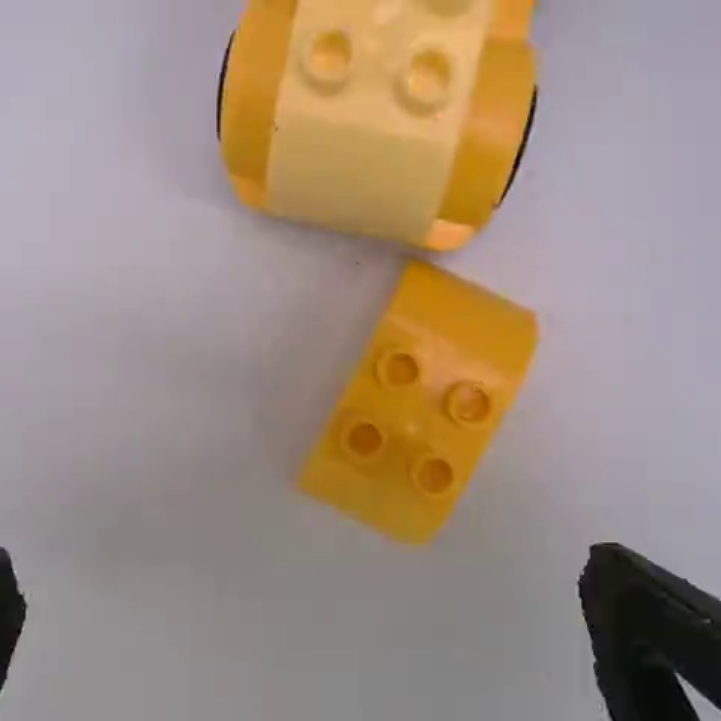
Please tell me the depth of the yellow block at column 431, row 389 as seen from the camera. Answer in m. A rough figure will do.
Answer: Approximately 0.12 metres.
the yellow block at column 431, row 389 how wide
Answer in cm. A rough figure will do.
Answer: Best guess: 3 centimetres.
